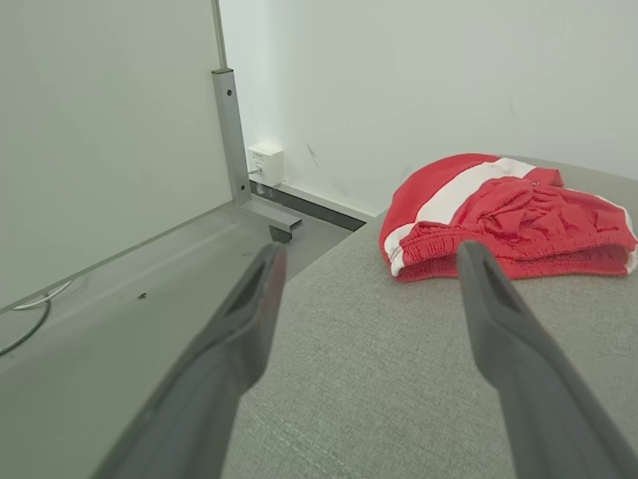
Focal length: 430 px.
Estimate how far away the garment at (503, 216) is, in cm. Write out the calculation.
Real size ≈ 21.3 cm
Edge pixels: (384, 219), (627, 213)
Size in the image = sqrt((627 - 384)^2 + (219 - 213)^2) = 243 px
Distance from the camera = focal length * real size / size in the image = 430 * 21.3 / 243 = 37.7 cm
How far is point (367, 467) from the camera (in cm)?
23.1
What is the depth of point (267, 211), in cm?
102.5
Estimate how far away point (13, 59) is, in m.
0.602
